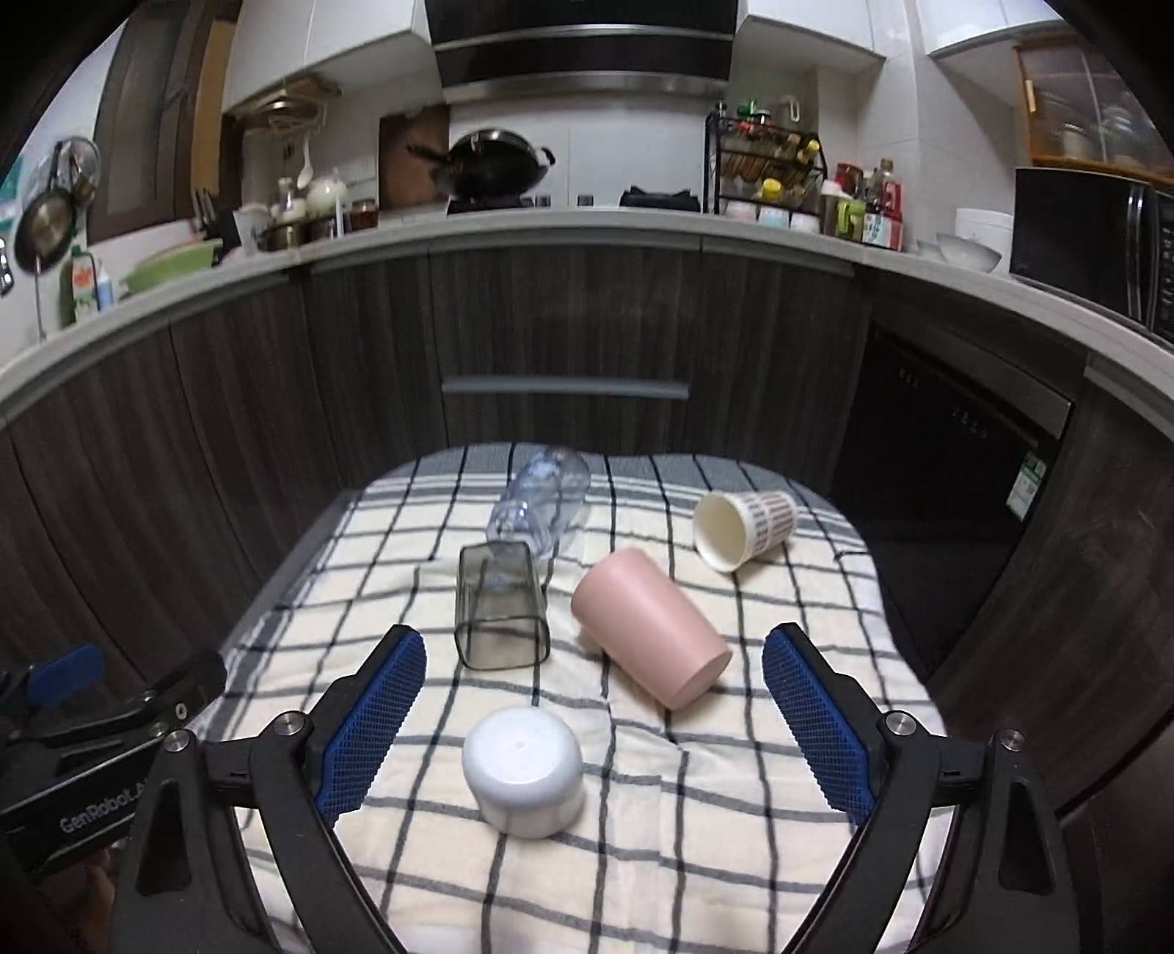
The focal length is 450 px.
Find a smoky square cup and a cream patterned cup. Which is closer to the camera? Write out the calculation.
Smoky square cup: at (501, 617), depth ~ 29.0 cm
Cream patterned cup: at (745, 525), depth ~ 37.5 cm
Compare the depths: 29.0 < 37.5
Closer: smoky square cup
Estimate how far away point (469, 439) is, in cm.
111.2
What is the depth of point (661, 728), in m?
0.279
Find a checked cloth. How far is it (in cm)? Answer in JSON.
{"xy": [734, 808], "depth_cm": 22.4}
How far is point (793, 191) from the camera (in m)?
0.971
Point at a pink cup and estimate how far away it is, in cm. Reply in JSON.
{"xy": [650, 635], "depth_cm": 28.4}
